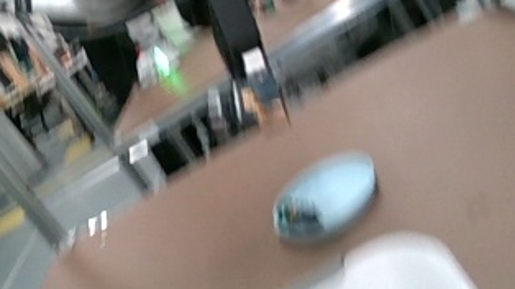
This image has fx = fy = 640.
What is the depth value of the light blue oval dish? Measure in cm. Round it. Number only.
102
